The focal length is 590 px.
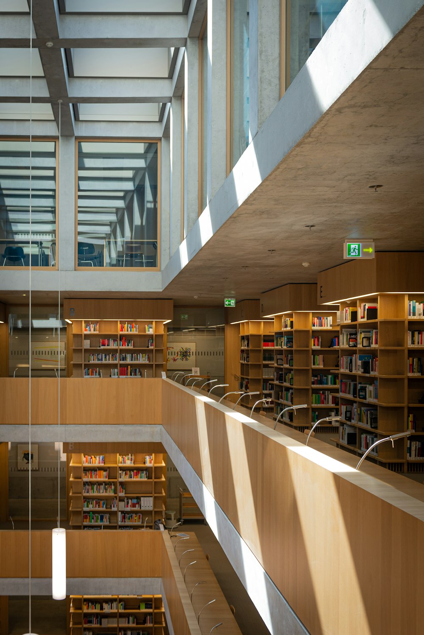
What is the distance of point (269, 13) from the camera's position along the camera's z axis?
3.93 meters

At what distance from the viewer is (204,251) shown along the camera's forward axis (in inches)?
262

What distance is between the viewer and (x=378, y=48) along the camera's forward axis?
81.7 inches

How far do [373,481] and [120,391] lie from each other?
841 cm

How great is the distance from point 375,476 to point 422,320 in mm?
4369

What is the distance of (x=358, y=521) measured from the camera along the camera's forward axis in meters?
2.61

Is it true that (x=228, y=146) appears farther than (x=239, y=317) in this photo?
No

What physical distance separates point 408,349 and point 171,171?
4.77 metres

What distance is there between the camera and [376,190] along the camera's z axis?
402 centimetres

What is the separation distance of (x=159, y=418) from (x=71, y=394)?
1.66m

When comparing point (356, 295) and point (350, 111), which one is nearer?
point (350, 111)

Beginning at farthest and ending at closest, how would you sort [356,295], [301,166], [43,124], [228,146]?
[43,124] → [356,295] → [228,146] → [301,166]

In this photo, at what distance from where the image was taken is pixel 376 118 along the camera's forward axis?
8.83ft

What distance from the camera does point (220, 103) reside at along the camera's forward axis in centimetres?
584

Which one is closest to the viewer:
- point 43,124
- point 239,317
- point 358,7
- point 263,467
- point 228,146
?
point 358,7

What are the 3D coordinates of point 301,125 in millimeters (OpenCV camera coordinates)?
(444, -954, 2934)

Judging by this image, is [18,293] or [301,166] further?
[18,293]

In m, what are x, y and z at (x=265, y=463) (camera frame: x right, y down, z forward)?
(0.37, 1.00, 4.02)

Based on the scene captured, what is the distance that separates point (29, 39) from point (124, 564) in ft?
27.6

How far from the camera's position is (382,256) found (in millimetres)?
6582

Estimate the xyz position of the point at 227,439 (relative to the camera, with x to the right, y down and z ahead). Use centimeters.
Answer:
(14, 107, 515)

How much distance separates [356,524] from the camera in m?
2.63

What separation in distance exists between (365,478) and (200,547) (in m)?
8.83
